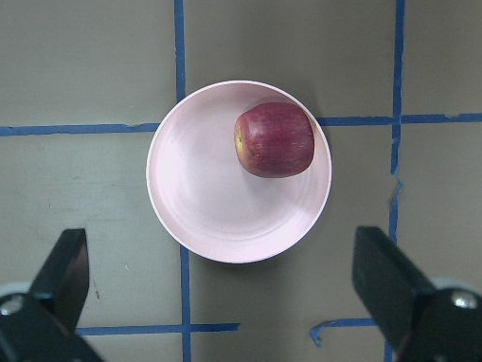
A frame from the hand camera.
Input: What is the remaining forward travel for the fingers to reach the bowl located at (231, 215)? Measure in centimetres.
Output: Approximately 32.2 cm
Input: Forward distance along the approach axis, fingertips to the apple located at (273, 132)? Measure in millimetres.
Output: Approximately 260 mm
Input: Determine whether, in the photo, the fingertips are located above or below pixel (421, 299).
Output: Above
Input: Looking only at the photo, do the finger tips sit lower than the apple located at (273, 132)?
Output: Yes
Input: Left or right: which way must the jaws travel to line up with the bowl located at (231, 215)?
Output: Right
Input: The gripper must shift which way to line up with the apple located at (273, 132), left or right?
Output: Right
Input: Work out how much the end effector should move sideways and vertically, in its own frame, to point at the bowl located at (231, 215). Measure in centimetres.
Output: 3.0 cm right / 12.3 cm down
